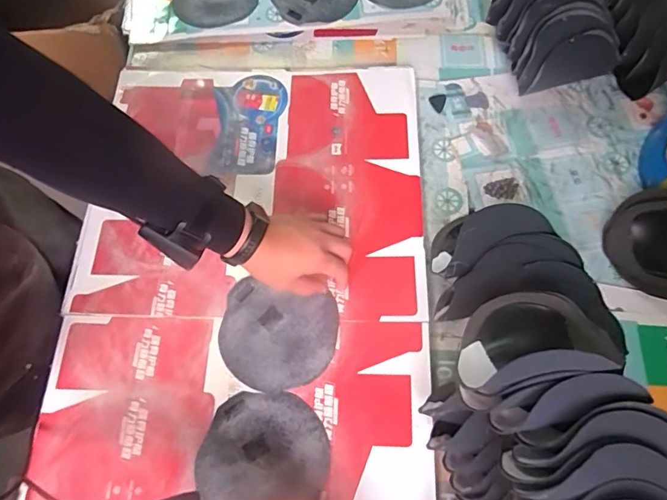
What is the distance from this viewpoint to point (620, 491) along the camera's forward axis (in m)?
0.375

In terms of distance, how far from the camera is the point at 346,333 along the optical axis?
60.7cm

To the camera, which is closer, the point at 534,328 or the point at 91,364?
the point at 534,328

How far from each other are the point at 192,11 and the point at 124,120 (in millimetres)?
482

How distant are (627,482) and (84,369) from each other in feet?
1.898

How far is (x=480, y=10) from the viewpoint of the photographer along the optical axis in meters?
0.784

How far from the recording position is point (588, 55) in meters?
0.670

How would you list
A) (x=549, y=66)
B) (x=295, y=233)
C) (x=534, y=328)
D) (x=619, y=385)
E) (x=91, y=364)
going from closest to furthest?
(x=619, y=385), (x=534, y=328), (x=295, y=233), (x=91, y=364), (x=549, y=66)

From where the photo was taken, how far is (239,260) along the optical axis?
0.522 metres

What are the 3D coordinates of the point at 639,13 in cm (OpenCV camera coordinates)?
(44.9, -34.7, 65.7)

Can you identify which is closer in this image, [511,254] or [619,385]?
[619,385]

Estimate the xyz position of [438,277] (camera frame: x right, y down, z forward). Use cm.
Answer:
(14.1, 3.5, 62.9)

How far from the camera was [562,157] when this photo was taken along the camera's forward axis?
0.691 metres

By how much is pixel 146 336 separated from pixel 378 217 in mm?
338

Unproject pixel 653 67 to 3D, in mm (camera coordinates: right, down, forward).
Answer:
(480, -273, 676)

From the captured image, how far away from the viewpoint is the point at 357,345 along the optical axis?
601 mm

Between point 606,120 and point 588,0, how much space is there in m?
0.179

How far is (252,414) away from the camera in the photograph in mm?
578

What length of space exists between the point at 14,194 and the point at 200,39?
373 mm

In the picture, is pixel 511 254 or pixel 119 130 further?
pixel 511 254

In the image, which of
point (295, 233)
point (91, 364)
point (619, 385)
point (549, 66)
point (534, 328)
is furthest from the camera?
point (549, 66)

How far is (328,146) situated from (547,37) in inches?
13.85

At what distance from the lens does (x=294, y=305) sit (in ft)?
2.024
